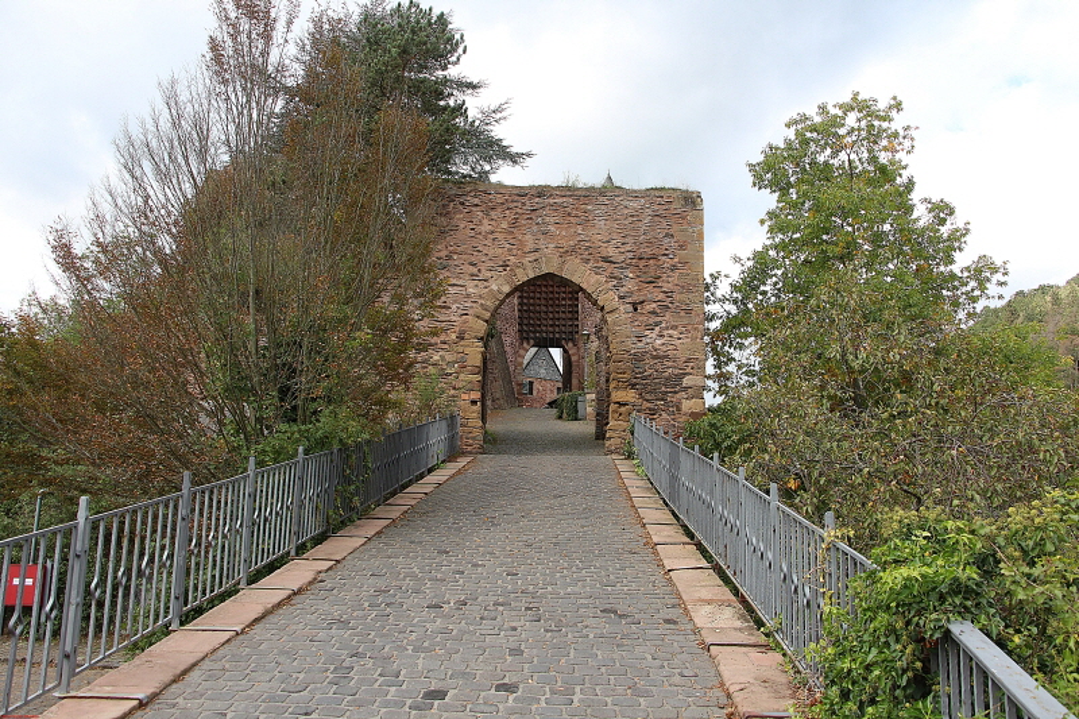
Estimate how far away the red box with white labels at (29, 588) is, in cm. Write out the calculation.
Edge pixels: (29, 564), (29, 607)
Actual size ≈ 18.9 cm
Apparent size = 607 − 564 = 43 px
Focal length ≈ 740 px
Depth = focal length × actual size / apparent size = 740 × 18.9 / 43 = 325.3 cm
